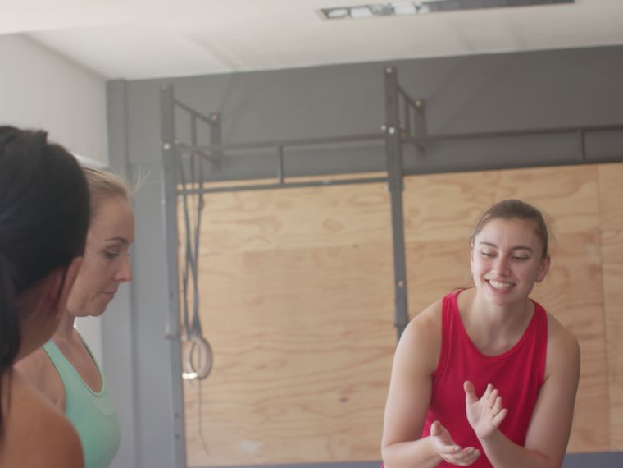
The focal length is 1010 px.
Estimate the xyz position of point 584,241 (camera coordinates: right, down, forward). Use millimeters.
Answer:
(1474, 42, 5492)

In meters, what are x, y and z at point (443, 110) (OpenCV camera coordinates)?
(0.73, -0.69, 5.64)

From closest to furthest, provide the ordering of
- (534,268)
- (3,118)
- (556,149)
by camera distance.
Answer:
(534,268), (3,118), (556,149)

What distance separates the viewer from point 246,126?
5.77 meters

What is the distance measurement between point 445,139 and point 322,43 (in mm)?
843

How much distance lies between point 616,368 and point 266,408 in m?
1.93

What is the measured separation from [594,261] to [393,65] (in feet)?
5.08

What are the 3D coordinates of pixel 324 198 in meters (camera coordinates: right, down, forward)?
(0.07, -0.20, 5.66)

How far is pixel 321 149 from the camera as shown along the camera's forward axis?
5747mm

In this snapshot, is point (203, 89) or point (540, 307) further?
point (203, 89)

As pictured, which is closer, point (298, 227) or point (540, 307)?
point (540, 307)

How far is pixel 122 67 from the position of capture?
5.67m

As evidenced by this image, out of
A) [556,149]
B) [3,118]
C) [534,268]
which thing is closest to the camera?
[534,268]

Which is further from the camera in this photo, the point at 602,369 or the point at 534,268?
the point at 602,369

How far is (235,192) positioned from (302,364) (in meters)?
1.05

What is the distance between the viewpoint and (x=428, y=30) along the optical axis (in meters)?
5.13

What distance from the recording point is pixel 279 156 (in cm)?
480

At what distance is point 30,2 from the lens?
3253mm

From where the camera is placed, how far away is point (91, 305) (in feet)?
5.55

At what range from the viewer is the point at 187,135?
5.84 meters

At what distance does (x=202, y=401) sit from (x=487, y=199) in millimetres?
1961

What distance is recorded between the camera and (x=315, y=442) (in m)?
5.69

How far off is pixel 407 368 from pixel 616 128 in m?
3.23
